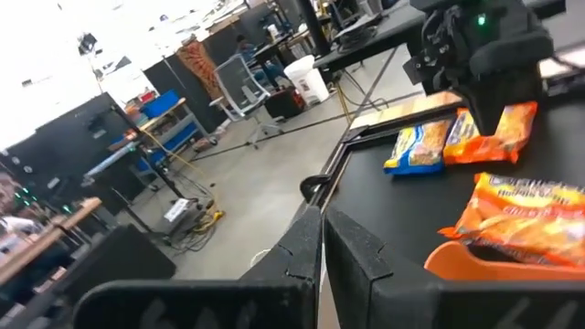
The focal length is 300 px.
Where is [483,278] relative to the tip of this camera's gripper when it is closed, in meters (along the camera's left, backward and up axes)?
(-0.179, -0.184, -0.092)

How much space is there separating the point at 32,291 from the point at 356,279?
3130 mm

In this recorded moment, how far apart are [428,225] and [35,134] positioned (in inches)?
134.72

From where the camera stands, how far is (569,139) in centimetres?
41.8

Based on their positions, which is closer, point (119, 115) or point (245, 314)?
point (245, 314)

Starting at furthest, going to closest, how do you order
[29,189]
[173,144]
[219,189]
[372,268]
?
[173,144]
[219,189]
[29,189]
[372,268]

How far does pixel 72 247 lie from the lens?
2436mm

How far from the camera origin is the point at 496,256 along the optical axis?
339 mm

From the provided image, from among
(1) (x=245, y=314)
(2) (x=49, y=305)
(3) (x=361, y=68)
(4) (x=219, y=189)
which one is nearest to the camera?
(1) (x=245, y=314)

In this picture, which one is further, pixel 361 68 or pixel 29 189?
pixel 361 68

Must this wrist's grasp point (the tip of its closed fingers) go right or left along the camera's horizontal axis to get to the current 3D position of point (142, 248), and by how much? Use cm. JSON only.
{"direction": "left", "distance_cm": 125.2}

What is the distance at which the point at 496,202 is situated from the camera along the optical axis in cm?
35.8

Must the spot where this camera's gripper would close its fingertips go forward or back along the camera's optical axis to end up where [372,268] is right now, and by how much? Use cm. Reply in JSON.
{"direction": "back", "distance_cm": 4.7}

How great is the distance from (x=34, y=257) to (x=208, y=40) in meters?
3.906

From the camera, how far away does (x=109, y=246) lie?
220.6cm

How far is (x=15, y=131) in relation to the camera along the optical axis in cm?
382.9

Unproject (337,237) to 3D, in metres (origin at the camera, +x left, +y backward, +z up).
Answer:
(-0.012, -0.080, -0.019)

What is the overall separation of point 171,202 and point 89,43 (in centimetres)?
289.8

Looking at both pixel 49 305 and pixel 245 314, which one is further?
pixel 49 305

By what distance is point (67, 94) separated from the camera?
429.6 centimetres

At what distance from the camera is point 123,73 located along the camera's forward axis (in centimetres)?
473.8

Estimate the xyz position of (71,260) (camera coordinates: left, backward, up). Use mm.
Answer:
(1844, -2417, -766)

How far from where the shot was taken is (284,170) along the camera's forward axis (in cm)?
307.1

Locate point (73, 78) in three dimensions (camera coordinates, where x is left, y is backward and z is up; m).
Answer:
(3.288, -4.346, 1.322)

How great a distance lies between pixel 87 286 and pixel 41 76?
3.580 m

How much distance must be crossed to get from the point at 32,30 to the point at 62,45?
1.097 ft

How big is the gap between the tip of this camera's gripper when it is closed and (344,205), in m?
0.482
